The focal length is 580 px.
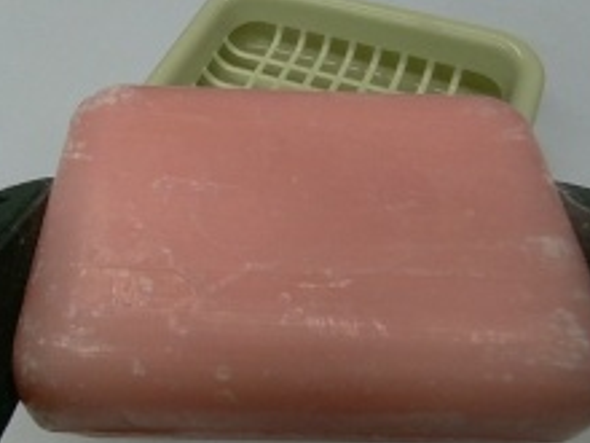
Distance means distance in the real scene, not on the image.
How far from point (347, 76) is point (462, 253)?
151 millimetres

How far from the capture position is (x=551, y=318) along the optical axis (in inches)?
2.92

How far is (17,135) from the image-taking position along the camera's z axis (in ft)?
0.735

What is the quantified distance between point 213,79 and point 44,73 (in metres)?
0.085

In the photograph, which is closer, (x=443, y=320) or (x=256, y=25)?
(x=443, y=320)

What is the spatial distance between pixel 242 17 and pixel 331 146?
15.2 centimetres

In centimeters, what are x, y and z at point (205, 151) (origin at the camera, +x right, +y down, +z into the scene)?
(-1.3, -1.0, 8.4)

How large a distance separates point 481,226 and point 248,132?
0.035 metres

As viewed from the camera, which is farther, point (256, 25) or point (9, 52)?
point (9, 52)

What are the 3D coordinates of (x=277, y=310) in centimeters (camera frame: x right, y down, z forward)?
(-0.2, 1.1, 7.1)

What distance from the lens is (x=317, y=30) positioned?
8.54 inches

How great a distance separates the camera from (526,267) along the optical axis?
3.07 inches

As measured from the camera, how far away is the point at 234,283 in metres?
0.072

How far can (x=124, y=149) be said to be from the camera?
0.083 metres

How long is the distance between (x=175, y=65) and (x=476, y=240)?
0.477 feet

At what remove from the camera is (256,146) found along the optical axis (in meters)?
0.085

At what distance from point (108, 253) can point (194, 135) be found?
23 millimetres

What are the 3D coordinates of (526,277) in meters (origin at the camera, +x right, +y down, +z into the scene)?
(0.029, 0.007, 0.077)

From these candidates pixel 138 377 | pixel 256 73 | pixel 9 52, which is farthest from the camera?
pixel 9 52

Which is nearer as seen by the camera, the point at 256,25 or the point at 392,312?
the point at 392,312

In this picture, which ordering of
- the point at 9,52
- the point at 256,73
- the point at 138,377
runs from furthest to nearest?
the point at 9,52
the point at 256,73
the point at 138,377

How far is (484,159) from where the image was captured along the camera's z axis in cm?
8.7

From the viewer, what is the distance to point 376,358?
0.228 ft
